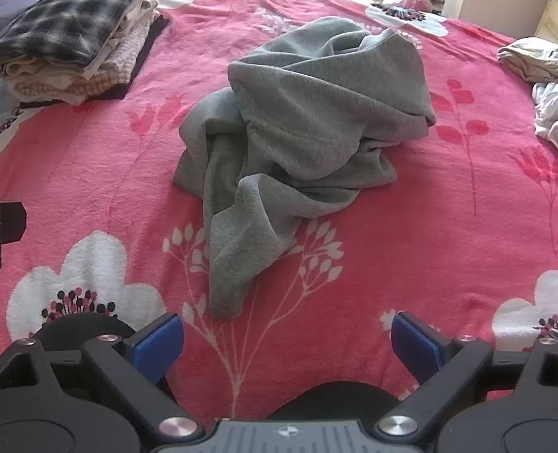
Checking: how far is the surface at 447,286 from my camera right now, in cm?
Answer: 39.8 cm
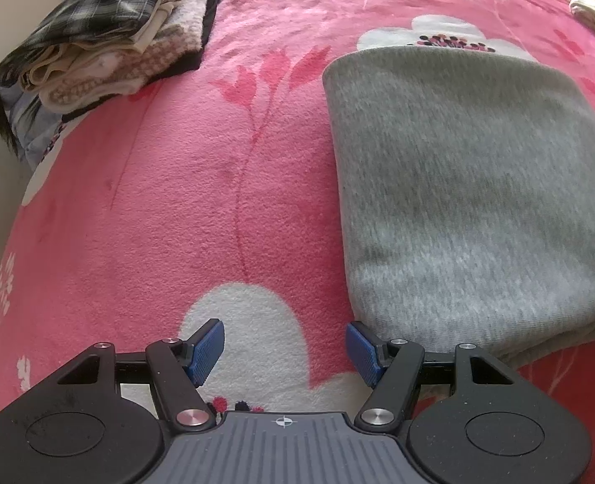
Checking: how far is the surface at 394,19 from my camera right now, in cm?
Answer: 32.6 cm
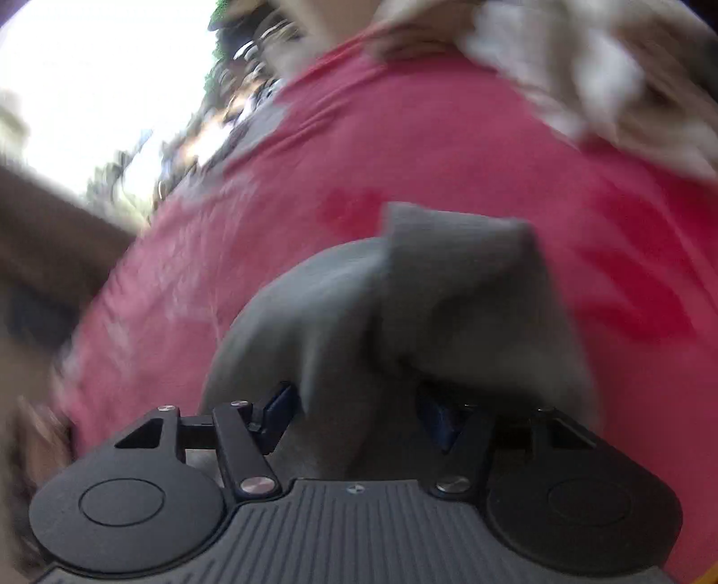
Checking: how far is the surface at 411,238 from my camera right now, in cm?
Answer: 9.8 cm
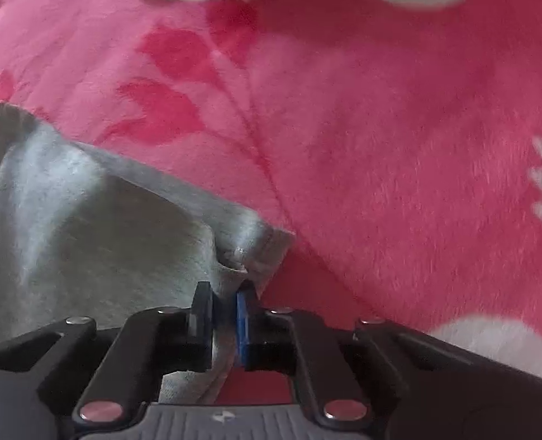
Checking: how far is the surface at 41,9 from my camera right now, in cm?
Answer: 31.7 cm
